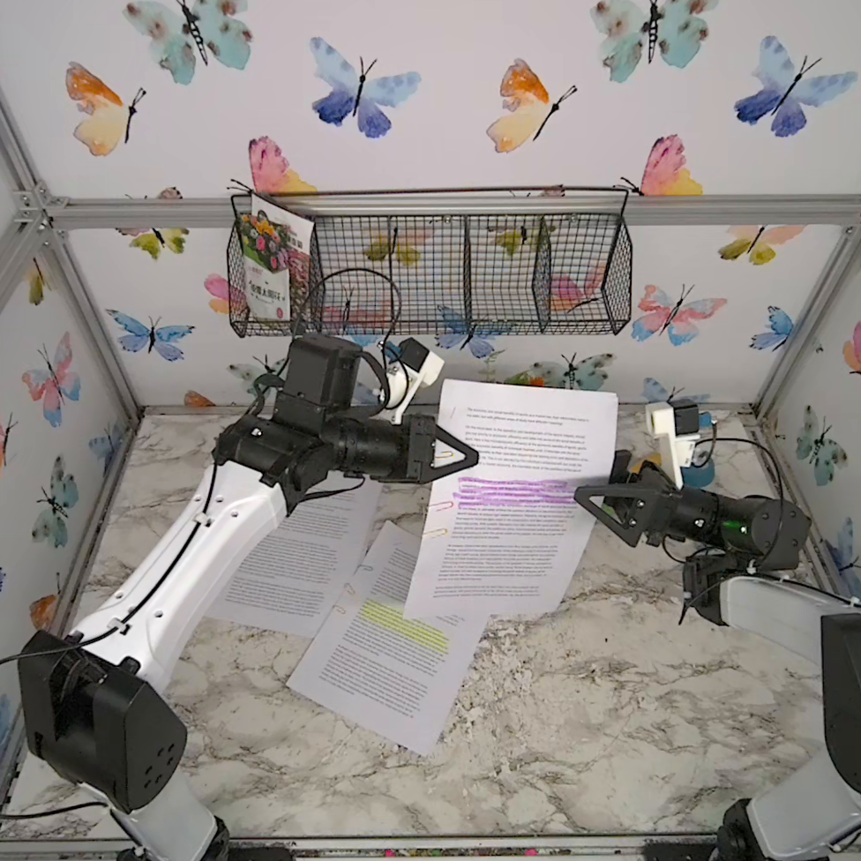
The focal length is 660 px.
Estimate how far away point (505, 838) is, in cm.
78.7
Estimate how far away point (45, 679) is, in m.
0.433
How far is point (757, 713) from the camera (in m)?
0.877
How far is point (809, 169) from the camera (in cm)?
91.4
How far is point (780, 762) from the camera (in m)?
0.841
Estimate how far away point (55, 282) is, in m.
1.012
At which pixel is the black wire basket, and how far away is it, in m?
(497, 259), 0.986 m
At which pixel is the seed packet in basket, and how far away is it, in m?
(272, 240), 0.896 m
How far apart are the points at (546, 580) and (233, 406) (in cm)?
72.8
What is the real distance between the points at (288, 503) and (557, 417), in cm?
33.0
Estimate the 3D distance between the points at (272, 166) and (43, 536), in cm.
64.3
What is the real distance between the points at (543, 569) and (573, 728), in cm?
23.0
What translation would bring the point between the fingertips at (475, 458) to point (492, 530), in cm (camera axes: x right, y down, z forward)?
2.2, 8.1, 3.1
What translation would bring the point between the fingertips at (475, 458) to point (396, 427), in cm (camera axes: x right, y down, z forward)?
-8.4, -3.0, -5.3
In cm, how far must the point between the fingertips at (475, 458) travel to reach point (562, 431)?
10.4
